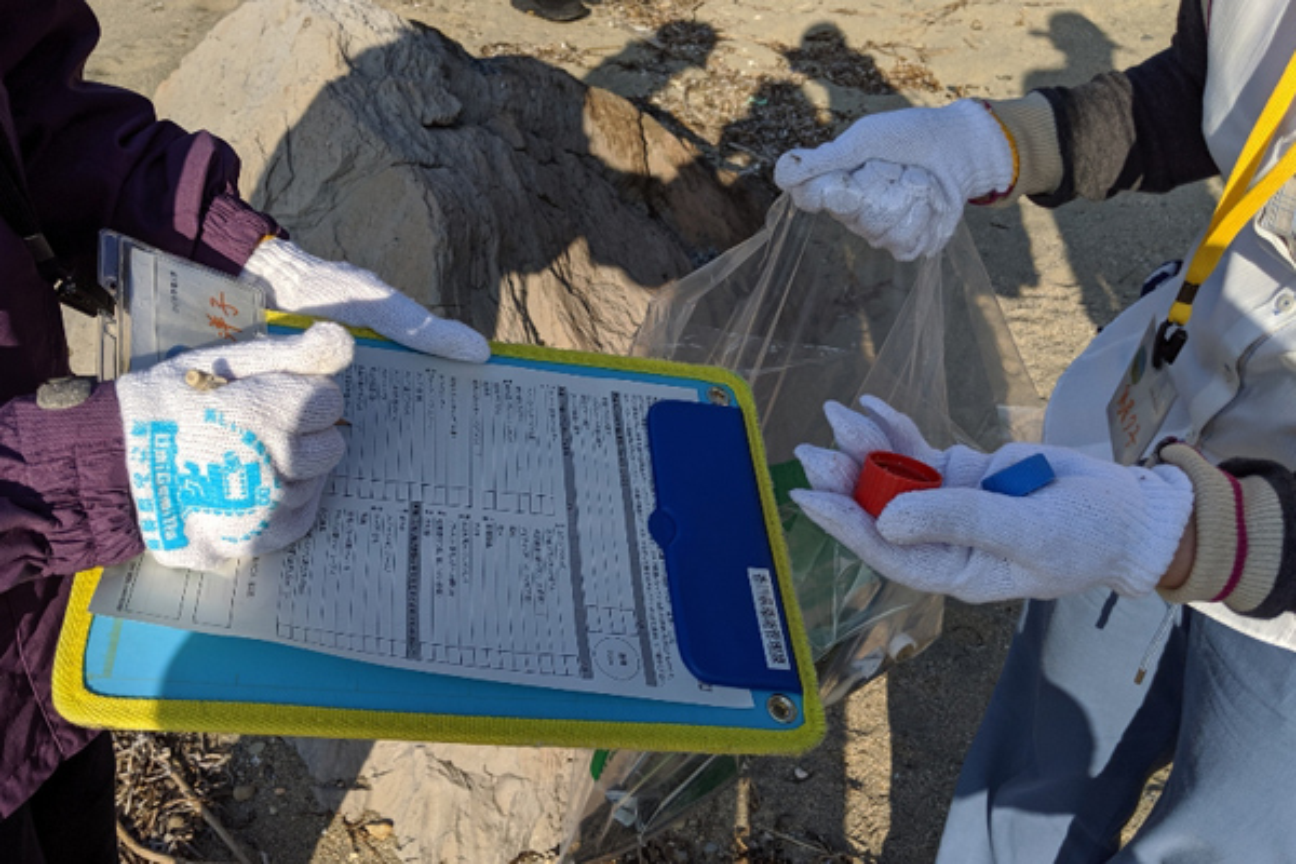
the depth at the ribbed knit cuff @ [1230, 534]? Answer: 0.732 metres
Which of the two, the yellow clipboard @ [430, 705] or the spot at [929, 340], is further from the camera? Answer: The spot at [929, 340]
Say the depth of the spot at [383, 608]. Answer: 0.711 metres
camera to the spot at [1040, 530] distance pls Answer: 0.729 metres
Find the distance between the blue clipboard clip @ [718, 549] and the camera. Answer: 0.772 metres
